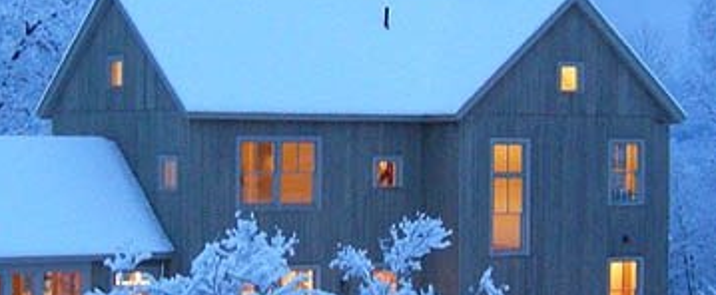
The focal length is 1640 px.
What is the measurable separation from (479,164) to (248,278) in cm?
991

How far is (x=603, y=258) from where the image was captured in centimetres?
2966

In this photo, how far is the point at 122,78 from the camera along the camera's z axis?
29.1 metres

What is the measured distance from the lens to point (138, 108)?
2848cm

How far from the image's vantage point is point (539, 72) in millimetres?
28673

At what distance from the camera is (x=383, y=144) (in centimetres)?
2828

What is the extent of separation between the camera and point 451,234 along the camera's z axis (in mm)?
28001

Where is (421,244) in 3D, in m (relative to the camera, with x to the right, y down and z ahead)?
(0.88, 1.34, 22.77)

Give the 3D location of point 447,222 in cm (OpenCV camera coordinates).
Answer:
(154, 128, 2816)

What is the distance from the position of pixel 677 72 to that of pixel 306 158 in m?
21.8

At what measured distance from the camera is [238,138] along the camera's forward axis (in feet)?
88.5

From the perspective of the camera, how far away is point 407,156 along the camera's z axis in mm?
28581

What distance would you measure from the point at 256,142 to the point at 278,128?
0.44m

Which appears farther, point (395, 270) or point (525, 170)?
point (525, 170)

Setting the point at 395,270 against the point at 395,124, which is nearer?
the point at 395,270

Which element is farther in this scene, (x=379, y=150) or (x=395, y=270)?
(x=379, y=150)

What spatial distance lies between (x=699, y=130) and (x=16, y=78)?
24.8 meters

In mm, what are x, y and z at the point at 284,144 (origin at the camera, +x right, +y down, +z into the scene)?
(-1233, -49, 27442)

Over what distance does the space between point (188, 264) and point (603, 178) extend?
7.84m

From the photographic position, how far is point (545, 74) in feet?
94.3

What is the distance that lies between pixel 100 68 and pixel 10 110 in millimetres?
9179
